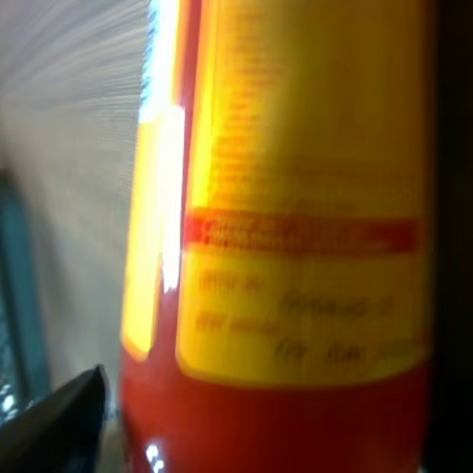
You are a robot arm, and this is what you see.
Query: Are the gripper fingertips closer than 80 millimetres to the bottle? Write 1 for yes and 0 for no.
Result: 1
